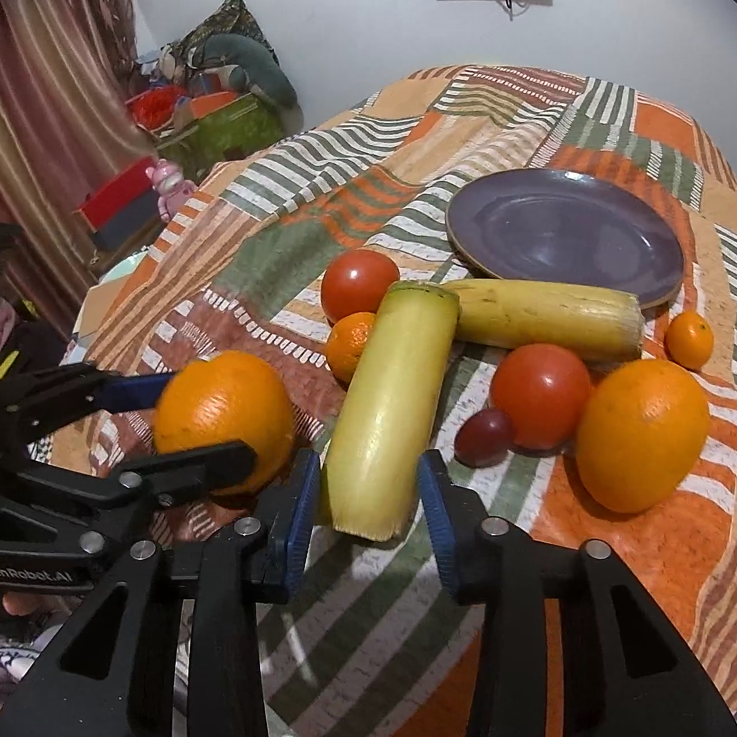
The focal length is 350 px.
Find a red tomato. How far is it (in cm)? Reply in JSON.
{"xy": [357, 280], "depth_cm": 18.5}
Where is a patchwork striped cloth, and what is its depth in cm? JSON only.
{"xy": [369, 651], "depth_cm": 9.1}
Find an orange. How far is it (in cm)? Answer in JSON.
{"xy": [228, 397], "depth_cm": 12.6}
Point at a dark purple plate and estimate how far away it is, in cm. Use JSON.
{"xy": [521, 223], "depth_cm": 23.4}
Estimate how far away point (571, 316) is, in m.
0.133
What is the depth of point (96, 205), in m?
0.674
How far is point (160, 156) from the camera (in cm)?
119.0
